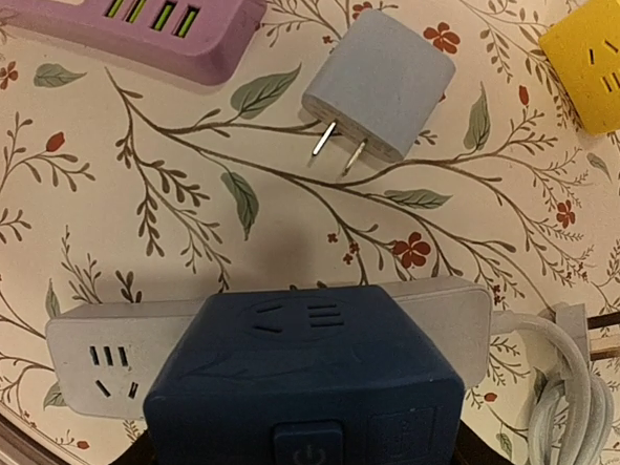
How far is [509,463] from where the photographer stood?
5.4 centimetres

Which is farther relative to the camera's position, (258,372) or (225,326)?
(225,326)

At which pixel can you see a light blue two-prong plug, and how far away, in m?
[380, 85], 0.111 m

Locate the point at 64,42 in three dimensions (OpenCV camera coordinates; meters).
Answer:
(-0.115, -0.089, 0.124)

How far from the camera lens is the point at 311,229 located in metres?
0.14

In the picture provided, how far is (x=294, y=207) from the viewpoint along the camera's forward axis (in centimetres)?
13.9

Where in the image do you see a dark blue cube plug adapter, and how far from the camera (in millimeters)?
(306,385), 57 millimeters

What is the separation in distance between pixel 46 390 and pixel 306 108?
0.19m

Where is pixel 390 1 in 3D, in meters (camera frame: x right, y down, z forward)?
(0.037, -0.102, 0.134)

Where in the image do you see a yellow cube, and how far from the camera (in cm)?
[595,63], 11.3 cm

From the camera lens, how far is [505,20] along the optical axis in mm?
138

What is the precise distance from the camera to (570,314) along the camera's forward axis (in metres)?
0.14

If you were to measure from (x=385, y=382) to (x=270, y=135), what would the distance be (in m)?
0.11

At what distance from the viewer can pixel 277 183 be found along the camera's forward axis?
0.14 metres

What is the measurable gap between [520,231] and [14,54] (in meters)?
0.27

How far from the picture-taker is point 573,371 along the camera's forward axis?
0.12 m

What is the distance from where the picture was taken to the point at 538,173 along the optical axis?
146 millimetres

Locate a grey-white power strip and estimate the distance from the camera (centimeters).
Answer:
(97, 358), 11.2 centimeters

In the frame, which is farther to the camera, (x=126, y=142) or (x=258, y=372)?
(x=126, y=142)

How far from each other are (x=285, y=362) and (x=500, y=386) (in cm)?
14.7

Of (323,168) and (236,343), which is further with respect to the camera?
(323,168)
